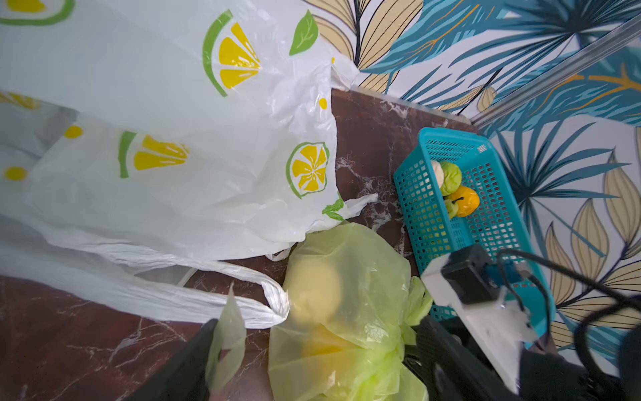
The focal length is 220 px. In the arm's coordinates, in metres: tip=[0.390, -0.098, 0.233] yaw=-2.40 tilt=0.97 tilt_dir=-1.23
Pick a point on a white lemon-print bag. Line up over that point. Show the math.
White lemon-print bag: at (243, 132)
Where the gripper would land: (241, 310)
Offset right in the picture: about -0.027 m
Offset up in the picture: about 0.155 m
Picture right, in the arm's axes = (cos(yaw), sin(yaw)) = (cos(-2.40), sin(-2.40)) = (-0.737, -0.675)
Picture up, in the arm's axes = (-sin(yaw), cos(yaw)) = (0.675, -0.737)
Move = offset right * picture right + offset up * picture up = -0.027 * (-0.737, -0.675) + 0.155 * (0.675, -0.737) = (0.125, -0.096) m
New position = tip + move = (0.390, -0.098) + (0.125, -0.096) = (0.515, -0.194) m
Length of the move = sqrt(0.125^2 + (-0.096)^2) = 0.158 m
Lined up to begin with (within 0.02 m)? 0.158 >= 0.02, so no
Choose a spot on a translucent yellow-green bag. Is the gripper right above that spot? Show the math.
Translucent yellow-green bag: at (337, 346)
Where the gripper would land: (241, 310)
Offset right in the picture: about 0.088 m
Offset up in the picture: about -0.031 m
Picture right, in the arm's axes = (cos(yaw), sin(yaw)) = (cos(-2.40), sin(-2.40)) = (-0.737, -0.675)
Picture up, in the arm's axes = (-sin(yaw), cos(yaw)) = (0.675, -0.737)
Move = offset right * picture right + offset up * picture up = 0.088 * (-0.737, -0.675) + (-0.031) * (0.675, -0.737) = (-0.086, -0.037) m
New position = tip + move = (0.390, -0.098) + (-0.086, -0.037) = (0.304, -0.135) m
Length of the move = sqrt((-0.086)^2 + (-0.037)^2) = 0.094 m
Lined up (within 0.02 m)? 0.094 >= 0.02, so no
